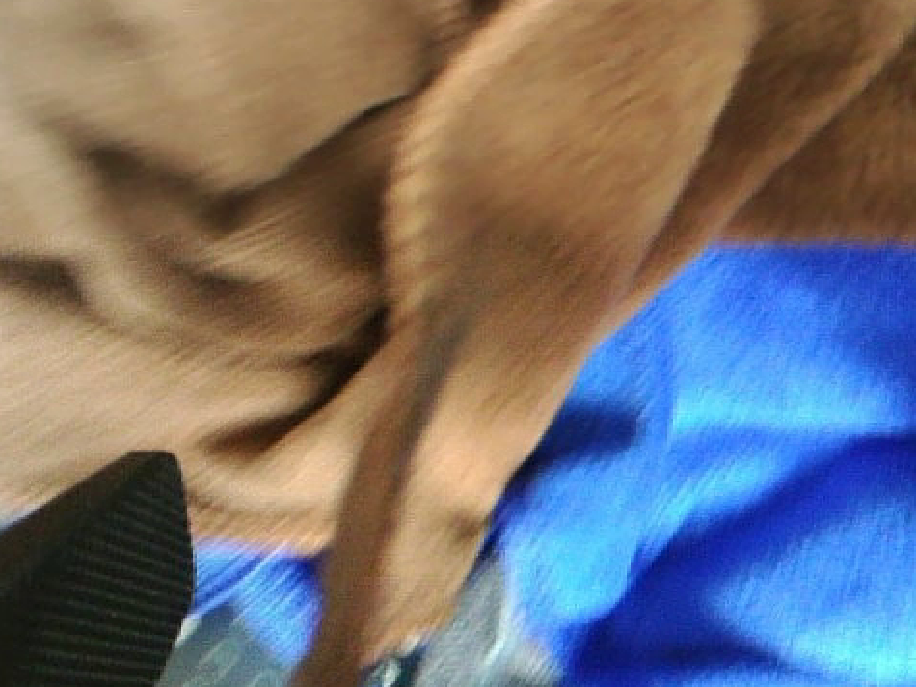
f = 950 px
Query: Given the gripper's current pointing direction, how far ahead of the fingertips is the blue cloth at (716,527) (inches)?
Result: Roughly 1.4 in.
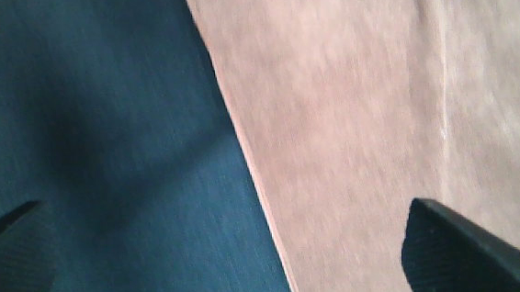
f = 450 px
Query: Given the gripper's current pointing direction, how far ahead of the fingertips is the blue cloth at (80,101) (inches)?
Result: Roughly 6.0 in.
